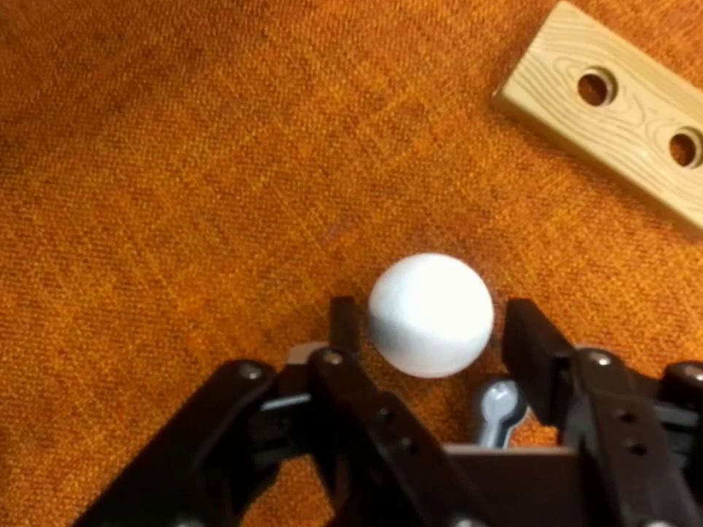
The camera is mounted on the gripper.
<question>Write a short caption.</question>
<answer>A robot gripper positioned around a white ball on orange-brown fabric.</answer>
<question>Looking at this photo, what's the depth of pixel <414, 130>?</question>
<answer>The depth is 19.1 centimeters.</answer>
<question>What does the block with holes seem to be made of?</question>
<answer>It seems to be made of light-coloured wood, with visible grain.</answer>
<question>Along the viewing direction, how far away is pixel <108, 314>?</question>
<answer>Somewhere near 17.6 centimeters.</answer>
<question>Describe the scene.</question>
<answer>A black two-fingered gripper reaches in from the bottom of the view, with a white ball between its fingertips. Below the ball, a small silvery object with a rounded end shows between the fingers. A pale block with holes lies at the upper right on an orange-brown woven surface.</answer>
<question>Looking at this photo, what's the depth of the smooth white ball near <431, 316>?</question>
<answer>The camera is 15.4 centimeters from the smooth white ball near <431, 316>.</answer>
